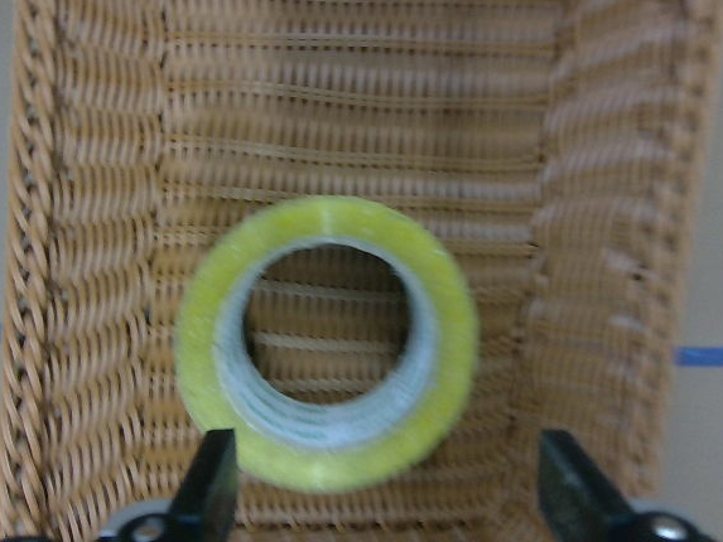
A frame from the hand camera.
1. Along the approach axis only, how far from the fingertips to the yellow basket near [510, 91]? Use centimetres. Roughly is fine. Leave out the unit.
13
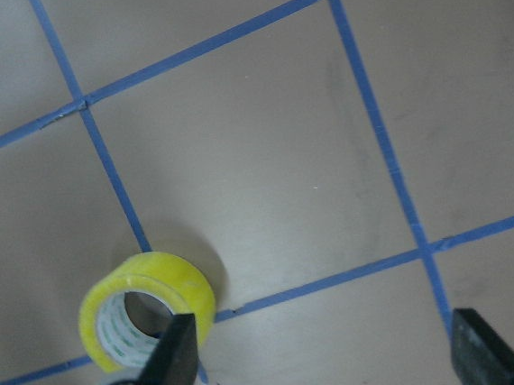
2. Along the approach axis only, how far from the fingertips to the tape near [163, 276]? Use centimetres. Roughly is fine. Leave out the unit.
20
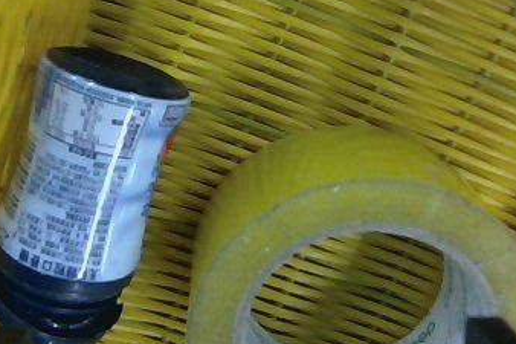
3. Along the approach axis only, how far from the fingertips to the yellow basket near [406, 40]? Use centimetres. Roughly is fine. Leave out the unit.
9
